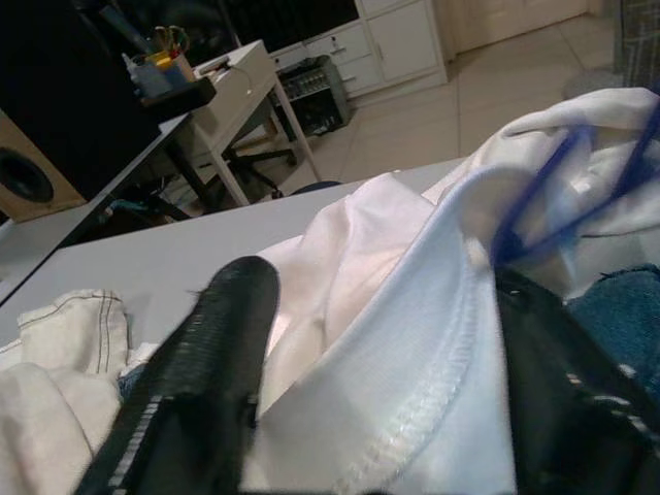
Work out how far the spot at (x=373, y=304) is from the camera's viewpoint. Looks like 7.8 centimeters.
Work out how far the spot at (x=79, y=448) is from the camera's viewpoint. Looks like 20.7 centimeters.
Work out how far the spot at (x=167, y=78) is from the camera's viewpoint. Looks like 102.3 centimeters.
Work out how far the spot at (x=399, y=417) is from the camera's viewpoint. Looks like 7.4 centimeters.
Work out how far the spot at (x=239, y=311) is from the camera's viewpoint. Looks like 7.3 centimeters.
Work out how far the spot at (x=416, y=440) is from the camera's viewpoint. Looks like 7.2 centimeters.
